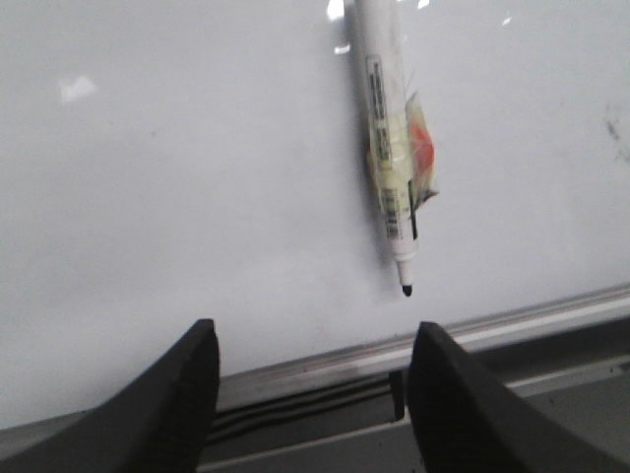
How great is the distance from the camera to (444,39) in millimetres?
206

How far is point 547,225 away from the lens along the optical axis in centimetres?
24.3

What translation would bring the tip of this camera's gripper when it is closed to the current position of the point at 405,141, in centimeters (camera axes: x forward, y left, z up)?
(8.2, -3.7, 6.4)

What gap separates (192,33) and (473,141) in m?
0.13

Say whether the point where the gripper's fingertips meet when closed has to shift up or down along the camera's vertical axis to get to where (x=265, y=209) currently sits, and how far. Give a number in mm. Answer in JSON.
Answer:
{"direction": "up", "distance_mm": 37}

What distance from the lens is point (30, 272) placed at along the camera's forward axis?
0.23 meters

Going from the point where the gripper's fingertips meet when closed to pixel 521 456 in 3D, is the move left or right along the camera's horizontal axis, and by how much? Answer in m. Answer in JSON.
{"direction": "right", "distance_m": 0.028}

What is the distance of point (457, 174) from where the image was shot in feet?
0.76

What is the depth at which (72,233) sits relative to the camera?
0.749 feet

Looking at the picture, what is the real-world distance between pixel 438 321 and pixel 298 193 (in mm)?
106

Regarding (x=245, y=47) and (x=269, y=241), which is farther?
(x=269, y=241)

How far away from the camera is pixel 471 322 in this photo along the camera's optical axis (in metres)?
0.26

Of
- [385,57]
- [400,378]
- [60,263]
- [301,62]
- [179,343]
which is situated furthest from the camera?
[400,378]

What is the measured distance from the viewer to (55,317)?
0.801ft

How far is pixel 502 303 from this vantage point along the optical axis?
0.853 feet

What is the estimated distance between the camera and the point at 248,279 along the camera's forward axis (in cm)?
24.4

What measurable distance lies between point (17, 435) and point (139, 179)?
0.543ft

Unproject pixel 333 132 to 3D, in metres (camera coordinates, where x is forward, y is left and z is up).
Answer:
(0.218, -0.008, 0.038)

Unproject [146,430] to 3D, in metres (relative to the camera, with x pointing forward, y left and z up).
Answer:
(0.070, 0.024, -0.030)

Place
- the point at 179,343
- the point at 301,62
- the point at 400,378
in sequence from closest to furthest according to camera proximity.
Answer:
the point at 179,343 < the point at 301,62 < the point at 400,378

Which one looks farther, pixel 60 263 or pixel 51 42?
pixel 60 263

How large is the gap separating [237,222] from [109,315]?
83 millimetres

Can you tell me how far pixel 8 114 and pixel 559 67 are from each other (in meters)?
0.24

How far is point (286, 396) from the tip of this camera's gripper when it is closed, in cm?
16.7

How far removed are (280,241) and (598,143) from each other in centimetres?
15.7

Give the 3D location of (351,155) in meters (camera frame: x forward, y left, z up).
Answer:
(0.223, -0.017, 0.028)
